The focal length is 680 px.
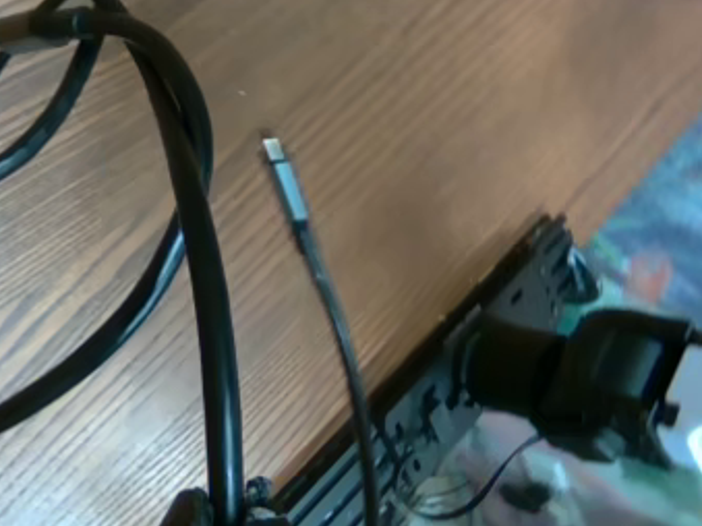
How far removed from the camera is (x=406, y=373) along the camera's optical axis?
483 millimetres

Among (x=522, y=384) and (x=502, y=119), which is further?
(x=502, y=119)

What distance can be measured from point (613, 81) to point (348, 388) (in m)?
0.39

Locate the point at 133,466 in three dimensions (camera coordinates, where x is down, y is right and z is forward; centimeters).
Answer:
(11.4, -12.1, 35.8)

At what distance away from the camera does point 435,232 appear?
0.51 m

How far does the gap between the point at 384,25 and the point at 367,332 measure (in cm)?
20.4

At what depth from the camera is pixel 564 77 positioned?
0.60 m

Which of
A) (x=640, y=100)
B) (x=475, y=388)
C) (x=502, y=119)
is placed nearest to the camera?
(x=475, y=388)

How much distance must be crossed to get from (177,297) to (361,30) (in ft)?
0.69

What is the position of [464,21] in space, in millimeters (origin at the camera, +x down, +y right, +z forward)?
(-173, 79, 509)

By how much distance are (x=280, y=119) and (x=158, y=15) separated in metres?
0.09

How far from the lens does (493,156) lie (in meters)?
0.55

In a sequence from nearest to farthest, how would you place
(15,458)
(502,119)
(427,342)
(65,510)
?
(15,458), (65,510), (427,342), (502,119)

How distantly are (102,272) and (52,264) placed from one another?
0.03 metres

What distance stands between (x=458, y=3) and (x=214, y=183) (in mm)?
240

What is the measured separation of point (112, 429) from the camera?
347 millimetres

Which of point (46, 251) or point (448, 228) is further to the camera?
point (448, 228)

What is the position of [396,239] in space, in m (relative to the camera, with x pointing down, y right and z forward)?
(-0.016, 0.029, 0.482)

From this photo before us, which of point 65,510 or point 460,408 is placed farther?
point 460,408

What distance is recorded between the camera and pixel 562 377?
0.41m

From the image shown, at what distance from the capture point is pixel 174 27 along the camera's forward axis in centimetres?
35.2

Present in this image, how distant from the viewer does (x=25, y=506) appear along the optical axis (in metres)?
0.32

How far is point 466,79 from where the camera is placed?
517 mm
